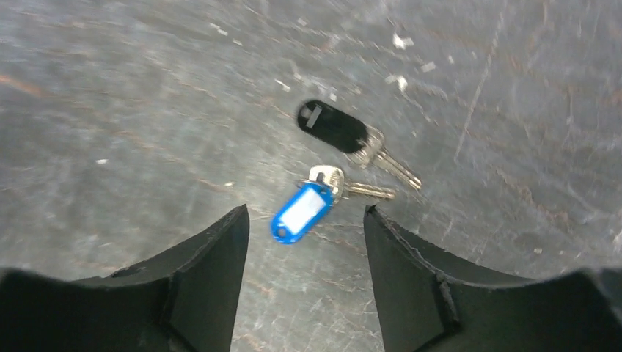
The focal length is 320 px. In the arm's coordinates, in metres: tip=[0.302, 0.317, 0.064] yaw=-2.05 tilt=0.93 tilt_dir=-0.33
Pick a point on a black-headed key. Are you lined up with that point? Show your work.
Black-headed key: at (335, 127)
Going straight down, the gripper lands at: (321, 206)
Gap right in the picture ≈ 0.007 m
Gap up in the picture ≈ 0.049 m
Picture right, in the arm's axes = (cos(yaw), sin(yaw)) = (cos(-2.05), sin(-2.05)) = (-0.461, -0.887)
Picture up, in the arm's axes = (-sin(yaw), cos(yaw)) = (0.887, -0.461)
Move = gap right × picture right + gap up × picture up = 0.007 × (-0.461, -0.887) + 0.049 × (0.887, -0.461) = (0.040, -0.029) m
Goal = tip + move = (0.302, 0.317) + (0.040, -0.029) = (0.342, 0.288) m
Length of the move = √(0.040² + (-0.029)²) = 0.049 m
Lined up (within 0.02 m)? 0.049 ≥ 0.02, so no
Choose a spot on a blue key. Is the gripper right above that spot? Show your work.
Blue key: at (305, 209)
Going straight down, the gripper lands at: (321, 206)
Gap right in the picture ≈ -0.010 m
Gap up in the picture ≈ -0.002 m
Picture right, in the arm's axes = (cos(yaw), sin(yaw)) = (cos(-2.05), sin(-2.05)) = (-0.461, -0.887)
Picture up, in the arm's axes = (-sin(yaw), cos(yaw)) = (0.887, -0.461)
Move = gap right × picture right + gap up × picture up = -0.010 × (-0.461, -0.887) + (-0.002) × (0.887, -0.461) = (0.003, 0.010) m
Goal = tip + move = (0.302, 0.317) + (0.003, 0.010) = (0.305, 0.327) m
Length of the move = √(0.003² + 0.010²) = 0.010 m
Lined up (within 0.02 m)? 0.010 < 0.02, so yes
